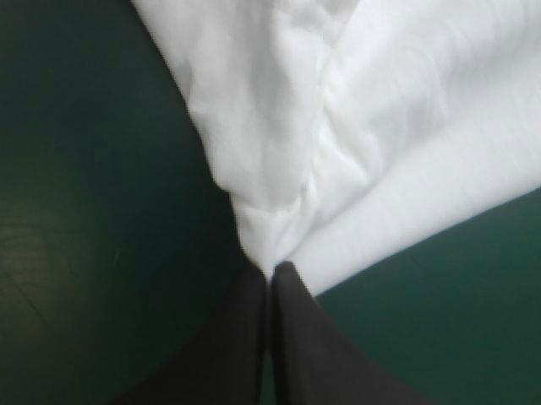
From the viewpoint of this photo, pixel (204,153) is 153 millimetres away.
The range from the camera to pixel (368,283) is 163 millimetres.
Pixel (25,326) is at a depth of 149 millimetres.
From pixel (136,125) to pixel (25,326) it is 81 millimetres.
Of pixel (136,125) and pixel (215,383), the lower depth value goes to pixel (215,383).
